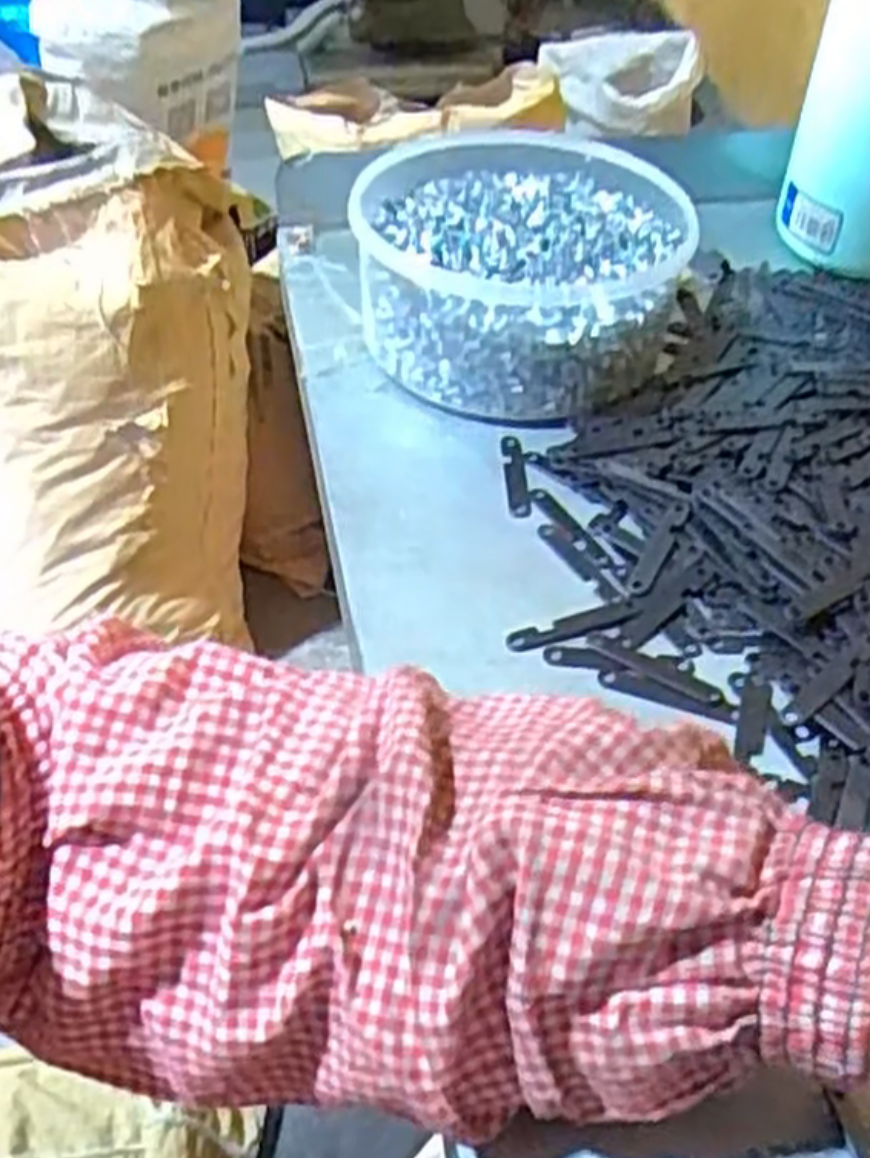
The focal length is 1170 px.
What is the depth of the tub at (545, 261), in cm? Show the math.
Opposite edges: (350, 231), (699, 231)
Real span ≈ 16.3 cm
Apparent span = 699 - 350 = 349 px
Depth = focal length × real span / apparent span = 1170 × 16.3 / 349 = 54.6 cm
